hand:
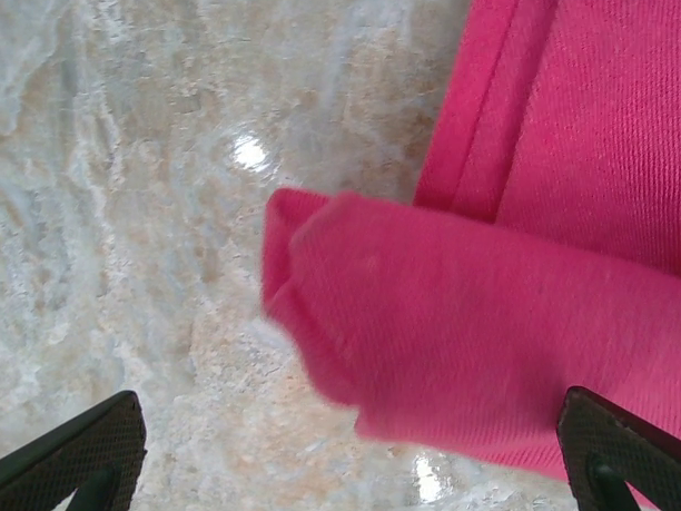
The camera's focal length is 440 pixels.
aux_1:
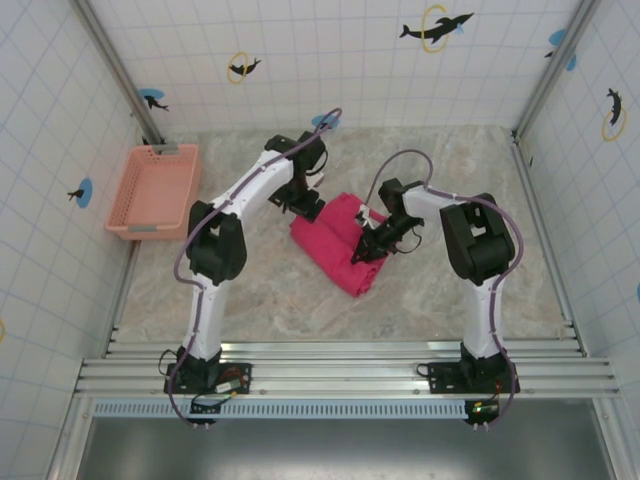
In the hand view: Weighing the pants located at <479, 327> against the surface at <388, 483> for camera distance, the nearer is the pants located at <479, 327>.
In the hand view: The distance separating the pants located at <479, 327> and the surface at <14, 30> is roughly 19 centimetres.
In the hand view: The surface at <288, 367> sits 20 centimetres from the camera.
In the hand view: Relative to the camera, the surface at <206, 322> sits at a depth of 19 centimetres.
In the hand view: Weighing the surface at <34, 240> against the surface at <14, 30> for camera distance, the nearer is the surface at <14, 30>.
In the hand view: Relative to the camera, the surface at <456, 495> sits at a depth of 21 centimetres.
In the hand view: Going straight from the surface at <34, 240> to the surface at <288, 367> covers 12 centimetres.
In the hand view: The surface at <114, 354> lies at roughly 21 centimetres from the camera.
